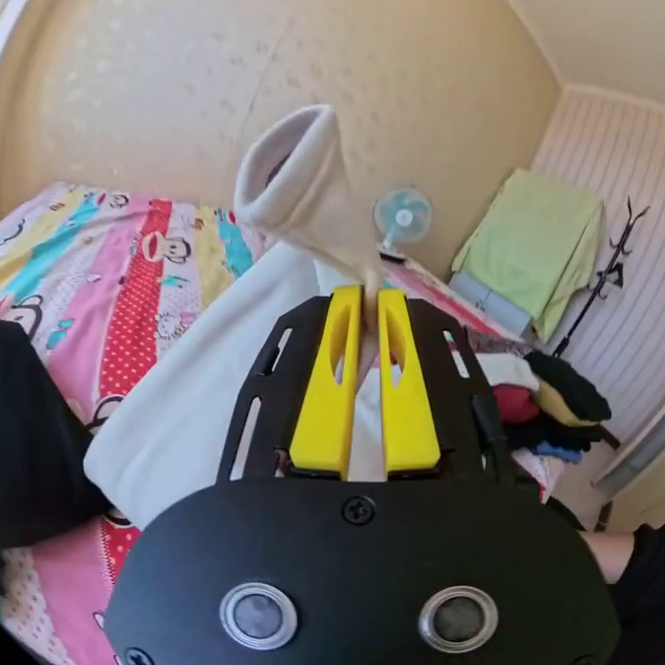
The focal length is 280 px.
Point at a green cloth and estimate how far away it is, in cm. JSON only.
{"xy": [536, 246], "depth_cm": 192.4}
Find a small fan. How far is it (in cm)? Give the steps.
Pixel: (403, 216)
Endpoints: (398, 189), (408, 244)
Apparent size = sqrt((408 - 398)^2 + (244 - 189)^2) = 56 px
Physical size: about 31.6 cm
Depth = focal length * physical size / apparent size = 280 * 31.6 / 56 = 158.0 cm
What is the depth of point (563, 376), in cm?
64.7
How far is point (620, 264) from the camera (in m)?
1.640
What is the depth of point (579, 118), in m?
1.934
